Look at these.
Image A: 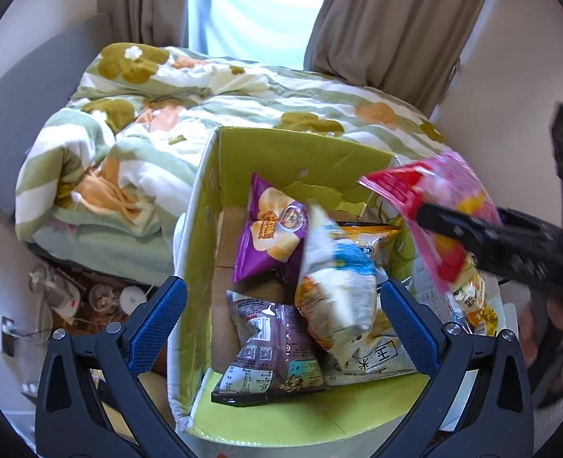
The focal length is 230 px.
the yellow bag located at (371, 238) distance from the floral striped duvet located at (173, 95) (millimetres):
901
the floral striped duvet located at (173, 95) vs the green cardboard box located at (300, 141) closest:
green cardboard box
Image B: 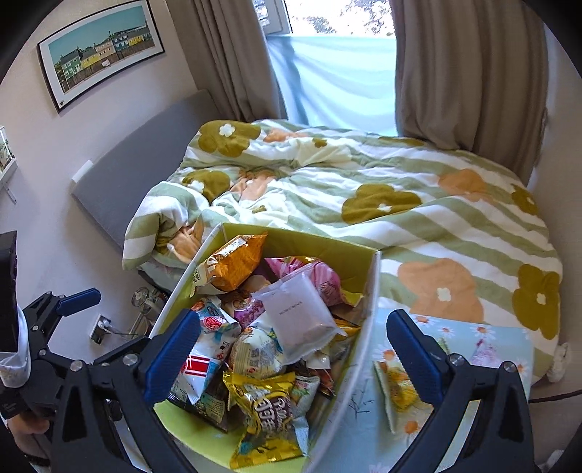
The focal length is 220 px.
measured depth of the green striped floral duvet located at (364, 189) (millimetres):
783
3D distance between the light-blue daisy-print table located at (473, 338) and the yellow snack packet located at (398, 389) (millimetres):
177
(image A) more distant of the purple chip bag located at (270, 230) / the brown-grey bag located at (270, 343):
purple chip bag
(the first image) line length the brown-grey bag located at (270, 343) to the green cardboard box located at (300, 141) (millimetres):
231
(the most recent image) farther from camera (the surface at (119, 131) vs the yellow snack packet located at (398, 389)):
surface at (119, 131)
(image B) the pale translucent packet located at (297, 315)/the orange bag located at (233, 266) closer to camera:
pale translucent packet
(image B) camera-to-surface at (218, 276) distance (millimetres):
262
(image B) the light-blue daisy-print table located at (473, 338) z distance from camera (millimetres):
271
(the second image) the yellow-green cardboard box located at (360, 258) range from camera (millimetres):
296
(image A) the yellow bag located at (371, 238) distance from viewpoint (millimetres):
253
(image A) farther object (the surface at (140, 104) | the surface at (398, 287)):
surface at (140, 104)
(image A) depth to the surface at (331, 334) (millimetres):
170
